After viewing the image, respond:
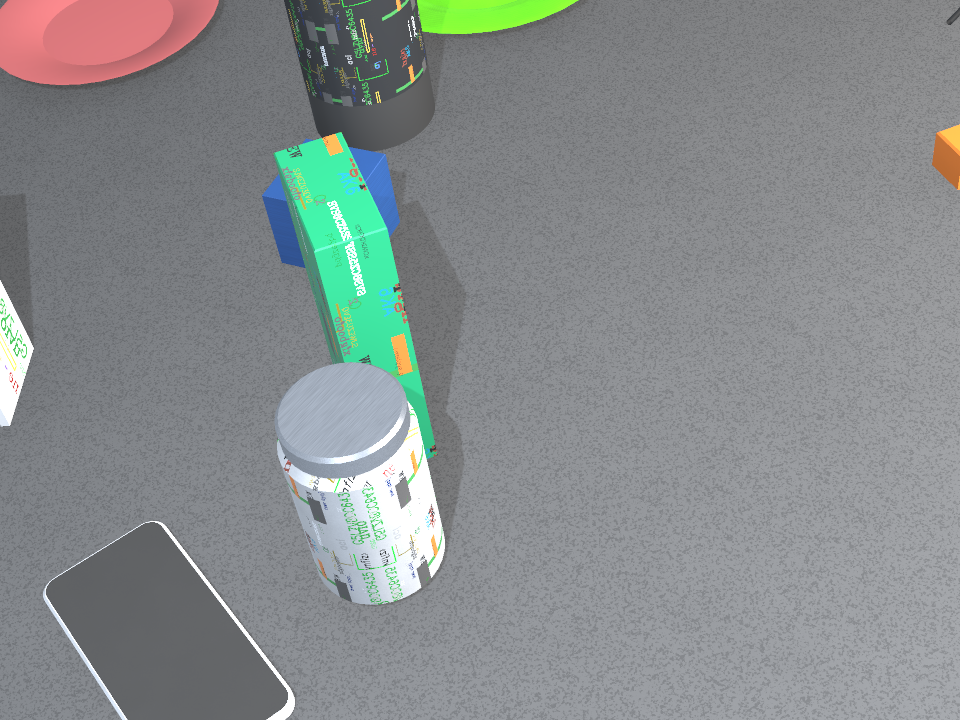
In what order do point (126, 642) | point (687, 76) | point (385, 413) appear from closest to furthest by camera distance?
point (385, 413) < point (126, 642) < point (687, 76)

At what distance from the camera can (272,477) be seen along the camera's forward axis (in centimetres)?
84.8

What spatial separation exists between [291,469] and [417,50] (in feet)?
1.320

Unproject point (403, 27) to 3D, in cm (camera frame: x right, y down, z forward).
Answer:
(-5.1, -22.2, 98.8)

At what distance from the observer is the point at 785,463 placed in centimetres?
81.1

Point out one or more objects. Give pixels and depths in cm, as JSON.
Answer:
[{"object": "phone", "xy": [163, 635], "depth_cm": 77.3}, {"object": "jar", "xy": [360, 482], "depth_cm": 70.4}]

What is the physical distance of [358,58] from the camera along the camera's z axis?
985 mm

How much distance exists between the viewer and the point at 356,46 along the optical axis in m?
0.978

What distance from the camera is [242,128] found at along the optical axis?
3.540ft

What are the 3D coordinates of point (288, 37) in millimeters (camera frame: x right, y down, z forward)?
(-149, -251, 1152)

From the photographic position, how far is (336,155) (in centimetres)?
76.1

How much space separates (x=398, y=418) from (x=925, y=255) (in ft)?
1.257

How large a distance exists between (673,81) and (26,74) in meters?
0.493

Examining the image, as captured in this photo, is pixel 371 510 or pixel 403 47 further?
pixel 403 47

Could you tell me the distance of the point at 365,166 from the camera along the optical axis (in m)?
0.938

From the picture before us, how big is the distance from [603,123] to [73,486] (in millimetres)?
436

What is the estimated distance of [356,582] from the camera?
760mm

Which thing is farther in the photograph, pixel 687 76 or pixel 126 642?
pixel 687 76
